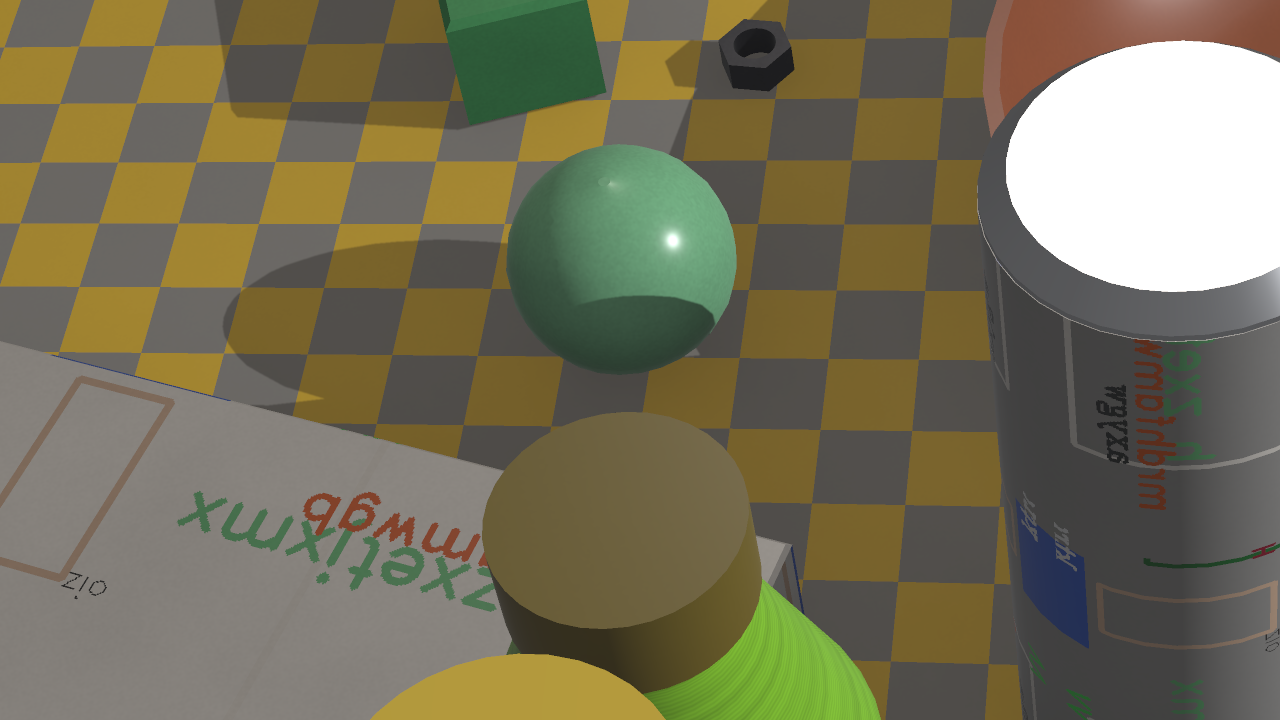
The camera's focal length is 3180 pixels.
Need the camera-distance difference: pixel x=677, y=297 minus pixel x=745, y=542.

About 20.7 cm.

What depth does the camera see the nut at pixel x=752, y=43 at?

Its depth is about 63.0 cm.

Which is more close to camera, the ball at pixel x=621, y=259 or pixel x=986, y=241?

That would be pixel x=986, y=241.

Which of the two, pixel x=631, y=579 or pixel x=771, y=580, is further from the camera?

That would be pixel x=771, y=580.

Depth check: which is nearer the camera, pixel x=997, y=566 or pixel x=1147, y=276?

Pixel x=1147, y=276.

